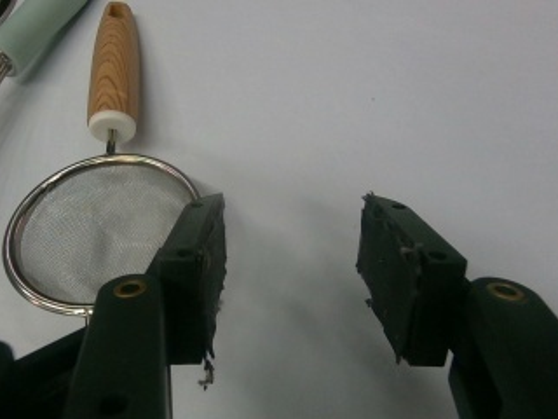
Estimate the camera's range to pixel (122, 222). (in centimeters) A rough figure will do.
=> 16 cm
depth from camera for pixel (131, 124)
(in centimeters) A rough figure will do.
=> 17 cm
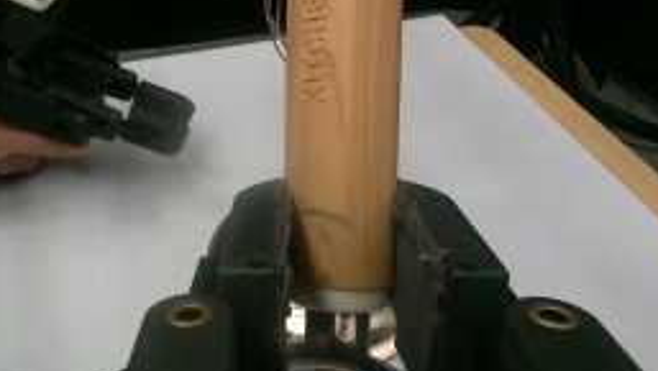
Estimate the camera's range to pixel (495, 364). (in centimeters) A rough figure will do.
=> 8 cm
depth from camera for pixel (26, 101)
(in centimeters) A rough figure will do.
=> 30 cm
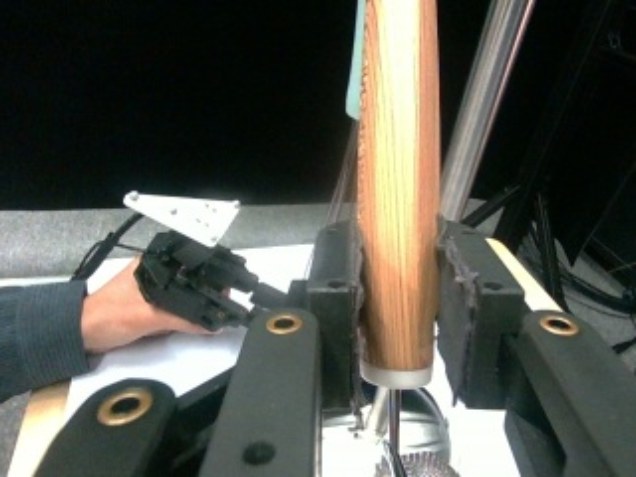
Estimate the camera's range to pixel (237, 185). (in centimeters) A rough figure will do.
=> 144 cm
depth from camera for pixel (4, 64)
(in centimeters) A rough figure will do.
=> 108 cm
